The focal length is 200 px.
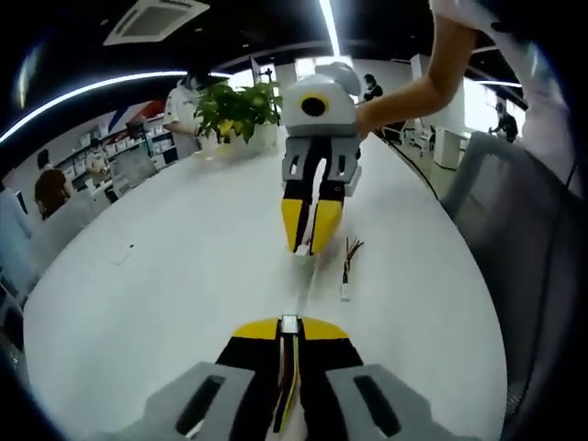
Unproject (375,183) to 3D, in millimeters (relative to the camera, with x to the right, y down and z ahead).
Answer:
(178, -96, 387)

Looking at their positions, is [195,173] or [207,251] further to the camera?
[195,173]

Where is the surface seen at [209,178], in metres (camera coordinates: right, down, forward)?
(-0.264, -0.154, 0.557)

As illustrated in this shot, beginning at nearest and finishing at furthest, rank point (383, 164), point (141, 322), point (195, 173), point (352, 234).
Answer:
point (141, 322)
point (352, 234)
point (383, 164)
point (195, 173)

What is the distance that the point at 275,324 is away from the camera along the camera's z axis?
102mm

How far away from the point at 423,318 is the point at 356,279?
0.275 ft

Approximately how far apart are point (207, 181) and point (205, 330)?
0.486 metres

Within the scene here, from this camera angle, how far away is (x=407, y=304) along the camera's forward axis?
0.155 m

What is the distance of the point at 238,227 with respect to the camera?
0.994 feet

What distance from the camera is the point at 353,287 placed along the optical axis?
7.28 inches

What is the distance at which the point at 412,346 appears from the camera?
0.118 metres

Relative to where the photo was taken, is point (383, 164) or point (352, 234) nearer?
point (352, 234)

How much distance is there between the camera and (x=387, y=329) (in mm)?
139

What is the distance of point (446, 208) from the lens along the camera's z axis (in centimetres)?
28.8

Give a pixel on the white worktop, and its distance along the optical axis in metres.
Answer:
(166,276), 0.223 metres

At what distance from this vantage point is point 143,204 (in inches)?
19.47

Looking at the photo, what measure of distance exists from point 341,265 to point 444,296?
0.126 meters

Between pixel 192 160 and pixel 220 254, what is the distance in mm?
934
